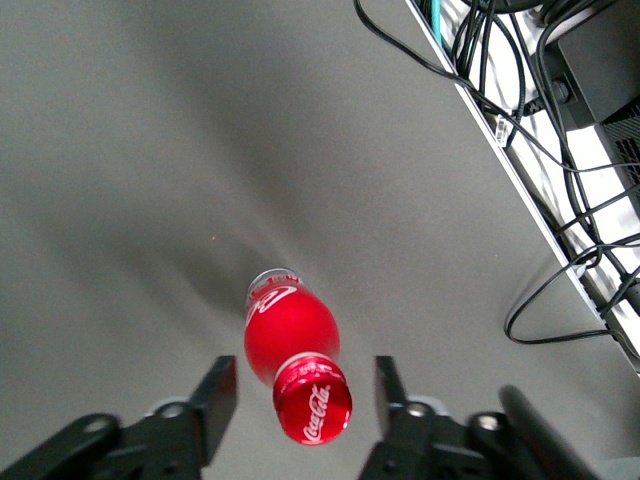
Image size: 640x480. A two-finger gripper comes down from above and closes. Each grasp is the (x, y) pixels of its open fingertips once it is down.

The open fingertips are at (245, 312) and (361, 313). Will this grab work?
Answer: No

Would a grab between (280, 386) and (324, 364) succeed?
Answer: No

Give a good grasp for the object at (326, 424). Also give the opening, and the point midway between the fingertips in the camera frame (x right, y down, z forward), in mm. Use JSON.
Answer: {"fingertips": [[247, 401], [355, 350]], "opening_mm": 50, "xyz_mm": [-9, 58, 165]}

